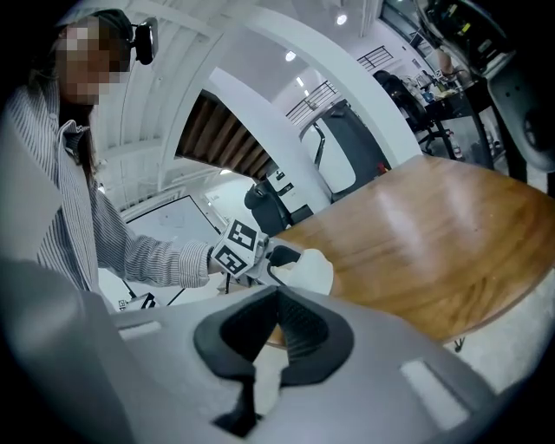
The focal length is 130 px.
<question>If you measured straight from the surface at [183, 144] to the surface at [196, 181] with a ruler, what would you get? Give it in m. No need to be exact. Tell me briefly.</question>
<answer>1.6 m</answer>
<question>So is the surface at [196, 181] further from the camera than 2 m, would you say?</question>
<answer>yes</answer>
<question>From where this photo was taken, how far away is the surface at [208, 295]? Give it in m. No need to be exact. Tell me briefly.</question>
<answer>Its depth is about 2.4 m.</answer>
<question>How far does the camera sit from the surface at [183, 144]? Give it in m. No need to be exact. Tell me briefly.</question>
<answer>The camera is 1.8 m from the surface at [183, 144].</answer>
<question>Along the viewing direction, how far away is the surface at [162, 212]? Give it in m. No need to be exact. Tell me briefly.</question>
<answer>About 1.2 m from the camera.</answer>
<question>How much greater is the camera distance to the surface at [290, 111] than to the surface at [342, 186]? Give it in m. No need to be exact. Tell me briefly.</question>
<answer>3.9 m, approximately.</answer>
<question>Estimate depth: the surface at [178, 208]. Give it in m. No need to be exact. Tell me briefly.</question>
<answer>The depth is 1.3 m.</answer>
